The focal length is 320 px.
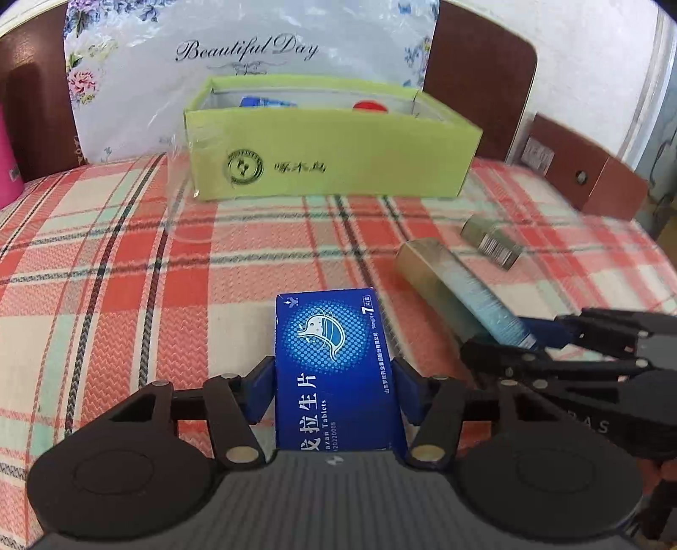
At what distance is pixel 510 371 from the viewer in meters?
0.139

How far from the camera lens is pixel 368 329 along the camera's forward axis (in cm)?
14.8

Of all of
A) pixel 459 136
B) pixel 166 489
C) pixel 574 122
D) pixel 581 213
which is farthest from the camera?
pixel 574 122

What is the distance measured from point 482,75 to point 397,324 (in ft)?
1.378

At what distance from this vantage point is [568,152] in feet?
1.264

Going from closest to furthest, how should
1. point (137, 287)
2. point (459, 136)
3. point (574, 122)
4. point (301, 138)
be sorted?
point (137, 287) < point (301, 138) < point (459, 136) < point (574, 122)

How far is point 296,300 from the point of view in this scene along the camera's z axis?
0.520ft

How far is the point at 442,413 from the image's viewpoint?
0.250 feet

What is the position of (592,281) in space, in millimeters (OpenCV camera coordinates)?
(310, -6, 283)

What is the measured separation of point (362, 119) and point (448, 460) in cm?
25.2

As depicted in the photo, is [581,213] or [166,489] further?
[581,213]

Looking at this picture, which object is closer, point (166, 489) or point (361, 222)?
point (166, 489)

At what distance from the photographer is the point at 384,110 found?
331 millimetres

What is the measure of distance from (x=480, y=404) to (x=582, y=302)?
272 millimetres

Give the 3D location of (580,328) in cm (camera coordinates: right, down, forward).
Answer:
(16.1, 2.7, 15.8)

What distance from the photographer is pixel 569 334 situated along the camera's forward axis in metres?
0.159

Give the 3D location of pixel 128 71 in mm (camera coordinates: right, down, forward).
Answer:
(-249, -260, 251)

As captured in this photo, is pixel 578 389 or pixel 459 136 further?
pixel 459 136

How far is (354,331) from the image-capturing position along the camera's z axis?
5.80 inches

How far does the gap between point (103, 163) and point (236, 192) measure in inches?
9.19

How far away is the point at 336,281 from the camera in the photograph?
0.220 meters

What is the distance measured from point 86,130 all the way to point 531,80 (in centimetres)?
68.4

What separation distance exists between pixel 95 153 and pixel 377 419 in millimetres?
464
